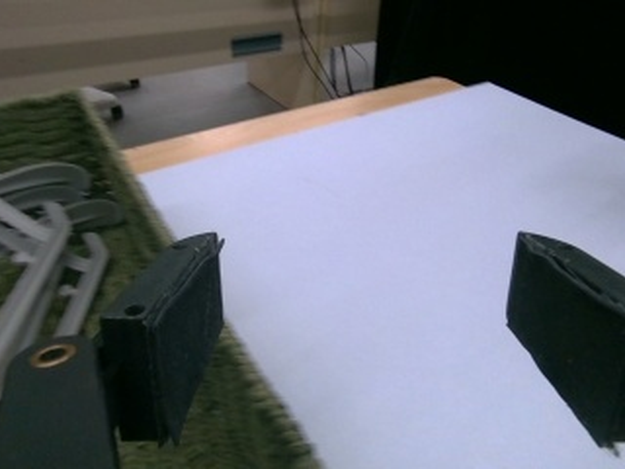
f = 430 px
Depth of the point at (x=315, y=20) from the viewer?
Approximately 65.0 inches.

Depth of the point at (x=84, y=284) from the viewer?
Approximately 11.9 inches.

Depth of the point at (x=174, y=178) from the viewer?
Approximately 17.3 inches.

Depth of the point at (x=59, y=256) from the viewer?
Approximately 11.7 inches.

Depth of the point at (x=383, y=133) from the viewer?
Approximately 21.4 inches.

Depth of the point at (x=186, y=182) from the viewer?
Approximately 17.1 inches.

